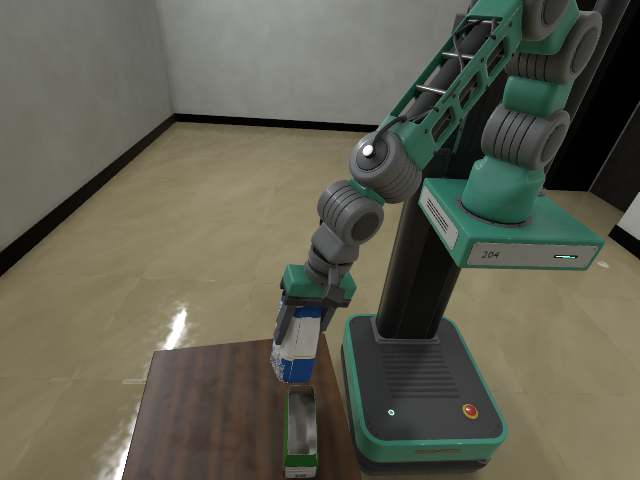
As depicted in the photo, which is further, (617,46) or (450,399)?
(617,46)

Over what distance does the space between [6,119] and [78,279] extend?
0.941 meters

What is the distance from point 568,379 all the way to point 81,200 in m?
3.130

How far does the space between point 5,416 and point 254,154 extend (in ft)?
9.262

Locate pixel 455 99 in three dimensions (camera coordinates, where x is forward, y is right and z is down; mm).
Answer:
(419, 170, -177)

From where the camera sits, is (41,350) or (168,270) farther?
(168,270)

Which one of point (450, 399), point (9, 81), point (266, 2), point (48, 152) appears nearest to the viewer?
point (450, 399)

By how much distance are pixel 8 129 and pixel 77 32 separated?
101.7cm

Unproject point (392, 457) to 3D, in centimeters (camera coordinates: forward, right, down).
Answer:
(100.4, 21.9, 65.6)

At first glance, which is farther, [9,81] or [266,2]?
[266,2]

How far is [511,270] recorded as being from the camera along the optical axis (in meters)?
2.138

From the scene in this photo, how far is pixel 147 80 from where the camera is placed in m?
3.461

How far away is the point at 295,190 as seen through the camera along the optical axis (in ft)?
9.438

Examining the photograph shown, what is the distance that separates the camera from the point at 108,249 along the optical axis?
2.022 meters

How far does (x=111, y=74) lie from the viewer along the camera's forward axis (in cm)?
278.6

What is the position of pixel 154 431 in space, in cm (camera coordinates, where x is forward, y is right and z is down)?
(66.2, -32.9, 38.1)

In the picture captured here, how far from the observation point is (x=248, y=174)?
3.084 metres

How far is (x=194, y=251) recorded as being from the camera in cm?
206.6

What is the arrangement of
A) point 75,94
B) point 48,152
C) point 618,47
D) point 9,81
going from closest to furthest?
point 9,81, point 48,152, point 75,94, point 618,47

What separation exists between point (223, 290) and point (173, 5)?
11.569ft

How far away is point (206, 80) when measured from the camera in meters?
4.050

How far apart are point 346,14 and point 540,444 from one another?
13.712 ft

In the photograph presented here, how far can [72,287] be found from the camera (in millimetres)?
1739
